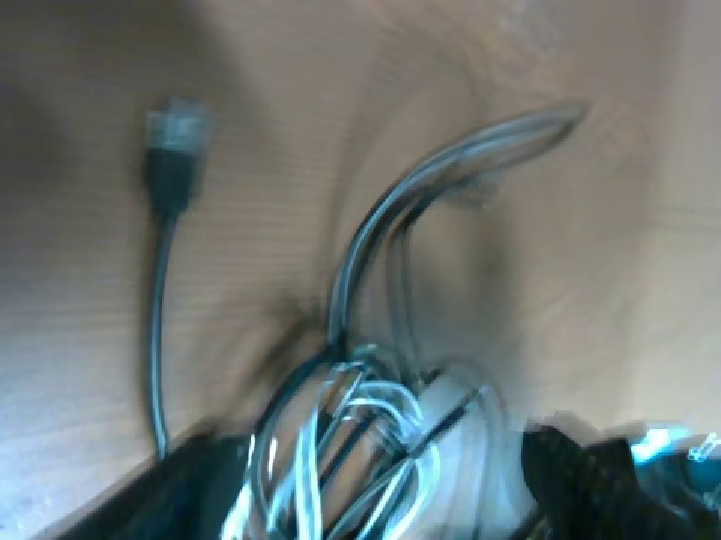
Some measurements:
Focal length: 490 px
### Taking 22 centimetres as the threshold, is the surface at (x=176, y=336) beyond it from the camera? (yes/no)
no

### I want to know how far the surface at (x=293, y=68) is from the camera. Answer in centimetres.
19.2 centimetres

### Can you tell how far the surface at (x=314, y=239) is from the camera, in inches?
8.4 inches

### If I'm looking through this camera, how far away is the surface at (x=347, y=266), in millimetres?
232 millimetres

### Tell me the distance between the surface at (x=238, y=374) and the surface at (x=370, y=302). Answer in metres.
0.082 metres

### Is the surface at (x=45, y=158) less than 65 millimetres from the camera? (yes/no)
no

